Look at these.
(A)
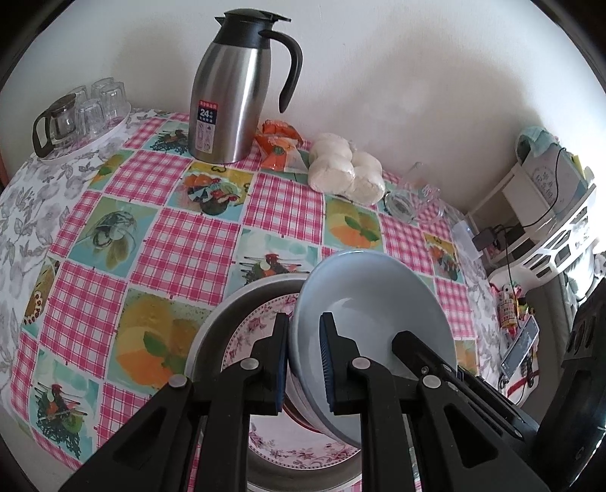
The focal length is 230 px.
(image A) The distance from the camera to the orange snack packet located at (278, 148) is 15 inches.
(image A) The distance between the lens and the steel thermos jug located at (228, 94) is 10 inches.
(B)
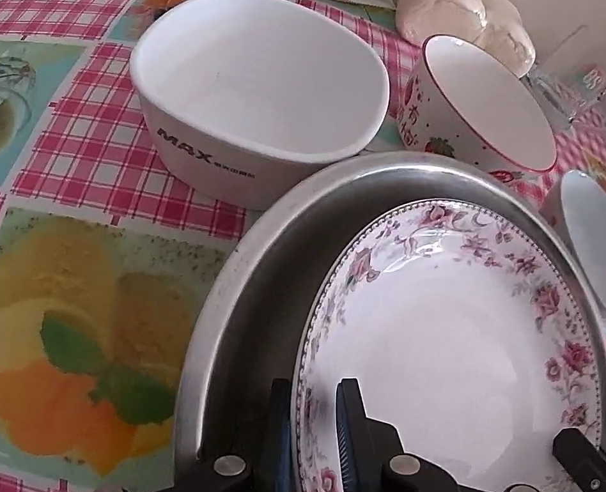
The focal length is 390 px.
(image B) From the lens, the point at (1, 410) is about 5 inches away.
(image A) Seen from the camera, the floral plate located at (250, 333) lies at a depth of 8 inches.
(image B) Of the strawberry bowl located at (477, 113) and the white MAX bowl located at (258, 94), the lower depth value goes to the white MAX bowl.
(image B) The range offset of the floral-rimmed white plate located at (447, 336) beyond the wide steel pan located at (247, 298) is 2 inches.
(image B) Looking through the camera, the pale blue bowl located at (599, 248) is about 10 inches away.
